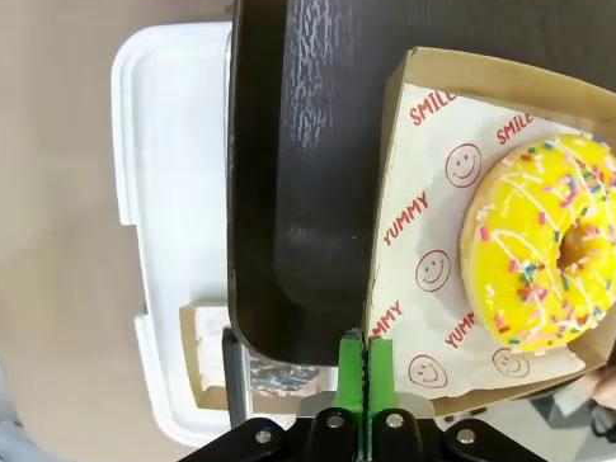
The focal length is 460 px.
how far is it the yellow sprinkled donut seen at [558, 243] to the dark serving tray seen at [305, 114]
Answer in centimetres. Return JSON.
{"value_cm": 12.9}
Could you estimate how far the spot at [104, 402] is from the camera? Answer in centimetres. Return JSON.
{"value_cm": 52.4}
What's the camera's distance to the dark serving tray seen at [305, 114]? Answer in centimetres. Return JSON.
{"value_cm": 21.7}
